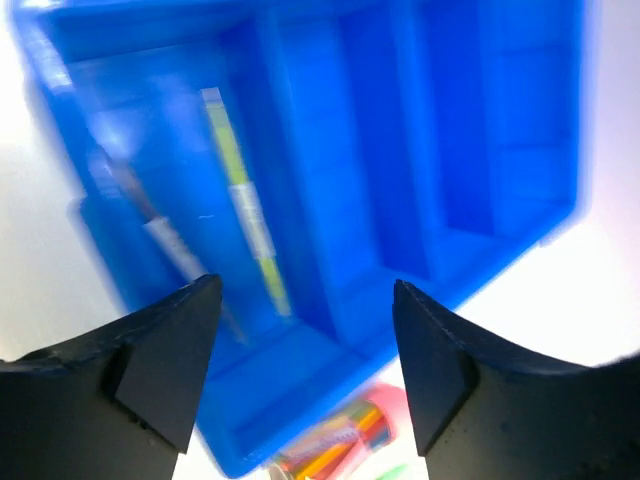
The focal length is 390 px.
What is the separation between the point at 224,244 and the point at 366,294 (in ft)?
0.349

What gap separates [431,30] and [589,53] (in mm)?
215

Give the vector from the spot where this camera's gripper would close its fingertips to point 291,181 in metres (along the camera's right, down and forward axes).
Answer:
(-0.009, -0.049, 0.055)

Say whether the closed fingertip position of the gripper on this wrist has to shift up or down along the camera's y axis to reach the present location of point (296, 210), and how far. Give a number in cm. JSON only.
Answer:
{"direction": "up", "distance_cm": 3.5}

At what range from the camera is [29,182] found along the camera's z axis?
17.6 centimetres

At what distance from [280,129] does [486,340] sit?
0.143m

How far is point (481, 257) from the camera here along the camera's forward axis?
0.285 metres

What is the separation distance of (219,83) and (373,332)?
0.546ft

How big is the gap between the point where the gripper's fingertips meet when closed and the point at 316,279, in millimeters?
80

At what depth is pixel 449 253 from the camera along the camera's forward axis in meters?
0.303

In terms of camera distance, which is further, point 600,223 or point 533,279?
point 533,279

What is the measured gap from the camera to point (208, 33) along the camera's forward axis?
0.184 meters

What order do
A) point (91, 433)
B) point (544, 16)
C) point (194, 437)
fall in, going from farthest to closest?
point (544, 16), point (194, 437), point (91, 433)

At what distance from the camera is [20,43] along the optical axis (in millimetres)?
105

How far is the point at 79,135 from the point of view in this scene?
0.386ft

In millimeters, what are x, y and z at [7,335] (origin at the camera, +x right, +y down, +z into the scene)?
(-147, 43, 182)

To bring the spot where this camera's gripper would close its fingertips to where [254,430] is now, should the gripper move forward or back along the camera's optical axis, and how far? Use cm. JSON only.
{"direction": "forward", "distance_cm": 4.1}

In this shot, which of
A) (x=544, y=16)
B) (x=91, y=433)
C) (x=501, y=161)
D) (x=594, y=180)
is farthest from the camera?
(x=594, y=180)

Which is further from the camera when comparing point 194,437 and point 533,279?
point 533,279

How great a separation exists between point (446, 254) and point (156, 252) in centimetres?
20.8

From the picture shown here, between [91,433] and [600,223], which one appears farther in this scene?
[600,223]

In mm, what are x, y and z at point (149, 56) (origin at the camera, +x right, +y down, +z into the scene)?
(-83, -91, 189)

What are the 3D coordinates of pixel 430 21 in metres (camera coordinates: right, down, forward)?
(0.078, -0.156, 0.274)

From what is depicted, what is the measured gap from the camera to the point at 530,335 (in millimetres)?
524

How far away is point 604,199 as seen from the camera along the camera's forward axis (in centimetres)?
43.4

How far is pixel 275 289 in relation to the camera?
260 millimetres

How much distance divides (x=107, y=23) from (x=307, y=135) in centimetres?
14.2
